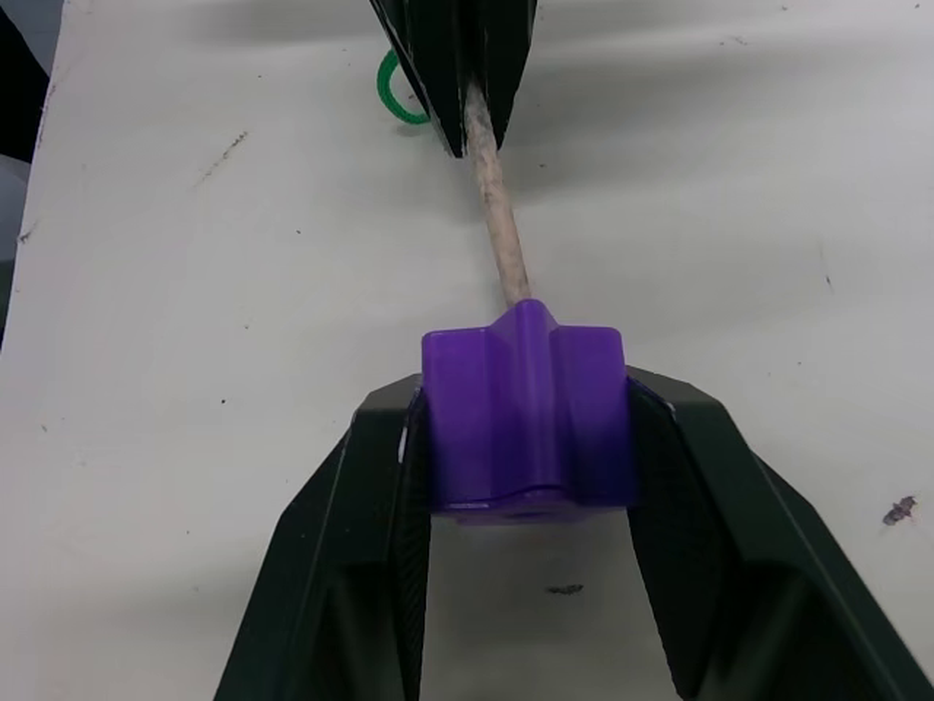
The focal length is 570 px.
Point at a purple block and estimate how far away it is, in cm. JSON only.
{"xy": [523, 390], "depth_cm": 7.9}
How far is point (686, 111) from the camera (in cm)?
13.4
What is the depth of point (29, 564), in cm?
9.7
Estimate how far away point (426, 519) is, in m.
0.08
